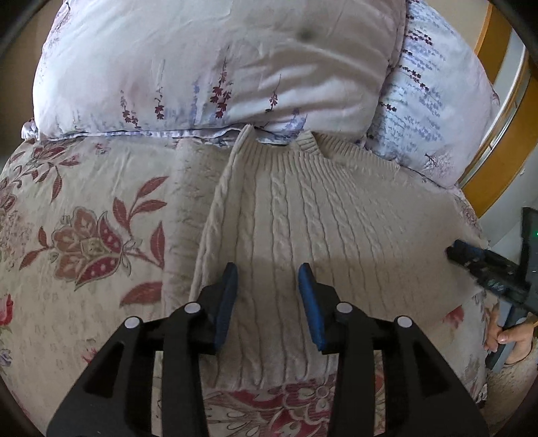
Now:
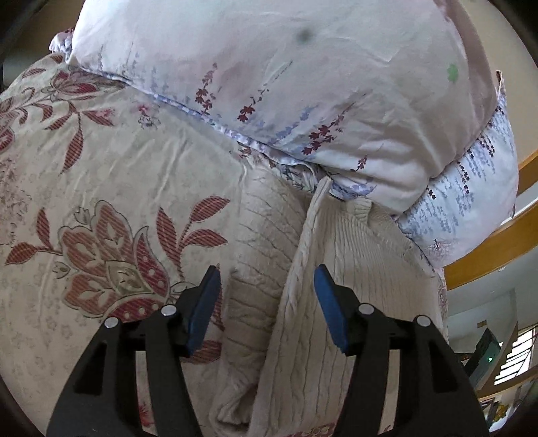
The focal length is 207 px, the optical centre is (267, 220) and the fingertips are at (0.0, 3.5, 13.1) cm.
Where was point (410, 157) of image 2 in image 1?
[325, 76]
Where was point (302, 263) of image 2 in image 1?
[221, 192]
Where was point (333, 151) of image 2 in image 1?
[240, 103]
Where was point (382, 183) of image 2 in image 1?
[311, 110]
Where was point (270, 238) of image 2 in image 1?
[192, 184]
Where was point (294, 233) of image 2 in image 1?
[218, 175]
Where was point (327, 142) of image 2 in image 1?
[229, 98]
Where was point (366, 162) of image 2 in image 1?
[277, 98]
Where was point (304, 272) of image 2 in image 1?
[226, 199]
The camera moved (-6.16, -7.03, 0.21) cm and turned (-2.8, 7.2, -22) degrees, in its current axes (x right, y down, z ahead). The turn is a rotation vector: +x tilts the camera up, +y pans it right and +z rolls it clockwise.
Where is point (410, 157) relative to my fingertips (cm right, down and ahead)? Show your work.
Match in image 1: (325, 76)
Lens distortion: too large to triangulate
Depth by eye ≈ 18.1 cm
Right of the camera ≈ 15.7 cm
Down from the camera ≈ -6.9 cm
Offset = (right, down, depth) − fingertips = (15.7, -6.9, 18.1) − (0.0, 3.5, 13.1) = (15.7, -10.4, 5.0) cm
Between the fingers? no
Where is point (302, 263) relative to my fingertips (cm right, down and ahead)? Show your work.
Match in image 1: (221, 192)
Lens distortion: small
Corrected for the turn = (221, 192) rotated by (2.8, -7.2, 22) degrees = (209, 160)
Shift in y = 160 − 263 = -103 px
Pixels from centre = 160 − 220 = -60 px
Depth = (focal length × move down − pixels from centre × move ahead) ÷ shift = (207 × (-7.03) − (-60) × 0.21) ÷ (-103) = (-1455.21 − (-12.6)) ÷ (-103) = -1442.61 ÷ (-103) = 14.0 cm
Right of the camera = (x − centre x) × depth ÷ focal length = (302 − 267) × 14.0 ÷ 207 = 2.4 cm
Down from the camera = (y − centre y) × depth ÷ focal length = (263 − 220) × 14.0 ÷ 207 = 2.9 cm
Offset = (right, down, depth) − fingertips = (2.4, 2.9, 14.0) − (0.0, 3.5, 13.1) = (2.4, -0.6, 0.9) cm
Between the fingers? maybe
